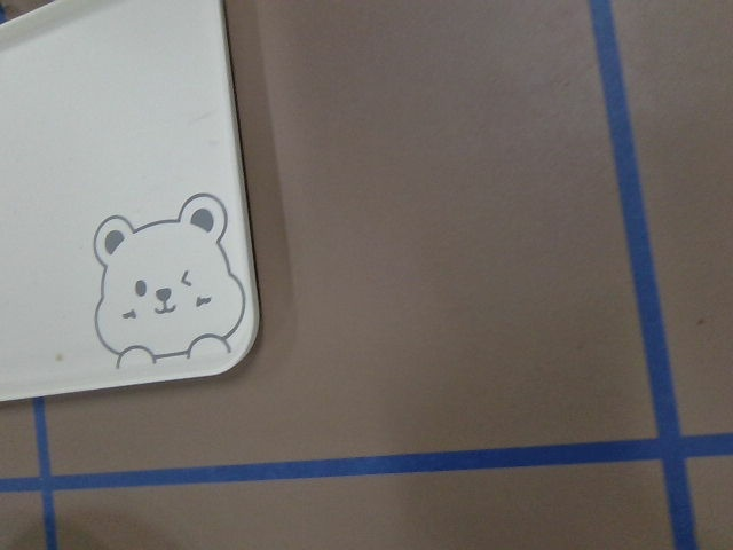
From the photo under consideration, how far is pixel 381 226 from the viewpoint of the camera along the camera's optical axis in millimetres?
302

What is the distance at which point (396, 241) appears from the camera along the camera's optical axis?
299 mm

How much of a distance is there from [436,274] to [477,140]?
0.249 feet

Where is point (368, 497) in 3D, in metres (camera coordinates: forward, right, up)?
(0.298, 0.000, -0.126)

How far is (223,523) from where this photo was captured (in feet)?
1.07

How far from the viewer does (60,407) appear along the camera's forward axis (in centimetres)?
37.1

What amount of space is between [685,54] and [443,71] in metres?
0.12

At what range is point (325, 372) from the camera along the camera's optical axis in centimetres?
30.9

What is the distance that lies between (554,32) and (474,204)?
9.8cm

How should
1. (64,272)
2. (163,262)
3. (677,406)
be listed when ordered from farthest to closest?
(64,272) → (163,262) → (677,406)

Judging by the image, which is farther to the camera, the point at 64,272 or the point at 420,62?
the point at 64,272

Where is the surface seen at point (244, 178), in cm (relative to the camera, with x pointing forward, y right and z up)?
(33.3, -7.7, 6.0)

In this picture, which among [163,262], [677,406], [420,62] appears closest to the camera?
[677,406]

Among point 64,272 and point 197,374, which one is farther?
point 64,272

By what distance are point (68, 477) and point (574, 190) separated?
0.38 m

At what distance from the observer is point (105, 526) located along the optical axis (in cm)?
35.4

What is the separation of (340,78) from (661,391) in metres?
0.24

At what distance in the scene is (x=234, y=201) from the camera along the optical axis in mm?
329

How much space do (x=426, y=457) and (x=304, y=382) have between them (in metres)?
0.08

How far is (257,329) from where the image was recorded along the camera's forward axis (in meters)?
0.32

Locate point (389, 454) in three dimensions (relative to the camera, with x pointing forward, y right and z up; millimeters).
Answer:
(295, 12, -101)

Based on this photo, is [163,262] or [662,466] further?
[163,262]

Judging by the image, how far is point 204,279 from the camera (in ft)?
1.10
